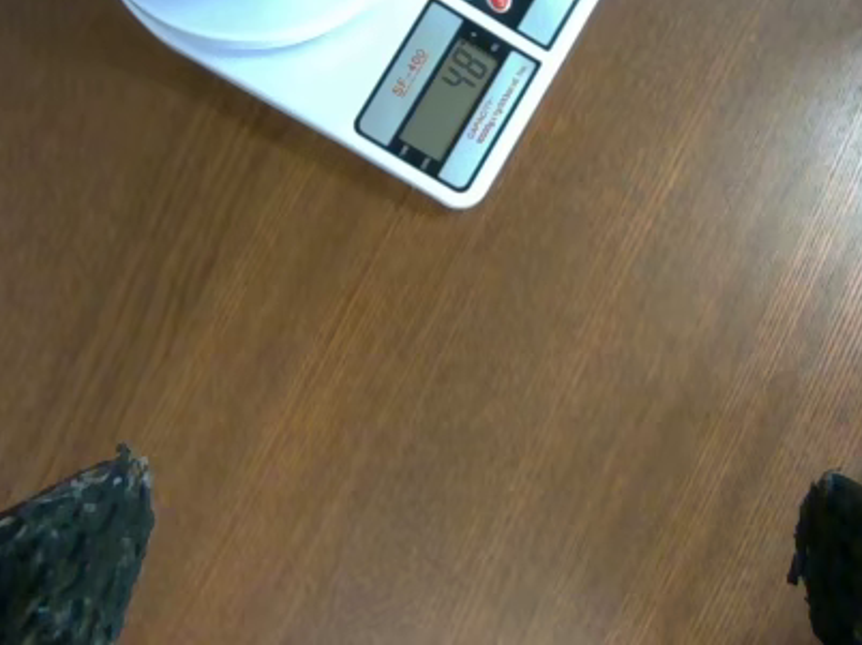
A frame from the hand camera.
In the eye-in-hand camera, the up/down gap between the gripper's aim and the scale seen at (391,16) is 0.035 m up.
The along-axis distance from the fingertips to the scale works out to 0.242 m.
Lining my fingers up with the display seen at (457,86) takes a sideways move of 0.012 m to the left.
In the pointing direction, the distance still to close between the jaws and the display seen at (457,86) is 0.231 m.
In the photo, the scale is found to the left of the gripper.
